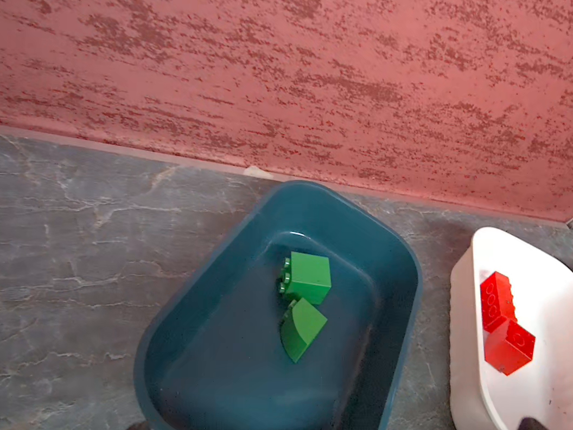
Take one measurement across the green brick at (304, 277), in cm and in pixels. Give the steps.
Actual size: about 4.5 cm
Opposite edges: (282, 272), (330, 283)
Apparent size = sqrt((330 - 282)^2 + (283 - 272)^2) = 49 px
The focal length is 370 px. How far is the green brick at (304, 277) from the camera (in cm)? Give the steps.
Distance from the camera = focal length * actual size / apparent size = 370 * 4.5 / 49 = 34.0 cm
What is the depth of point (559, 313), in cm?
45.2
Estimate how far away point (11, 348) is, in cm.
25.0
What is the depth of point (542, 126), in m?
0.505
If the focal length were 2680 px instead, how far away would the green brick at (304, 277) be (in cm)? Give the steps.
Distance from the camera = focal length * actual size / apparent size = 2680 * 4.5 / 49 = 246.1 cm
